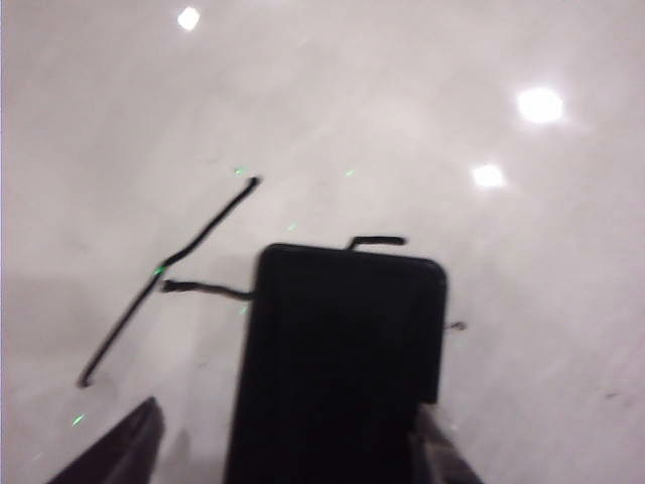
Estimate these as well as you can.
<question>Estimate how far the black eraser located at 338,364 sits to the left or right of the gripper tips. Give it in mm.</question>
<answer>I'd say 11 mm to the right.</answer>
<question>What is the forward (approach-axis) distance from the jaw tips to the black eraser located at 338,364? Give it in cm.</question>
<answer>3 cm more.</answer>
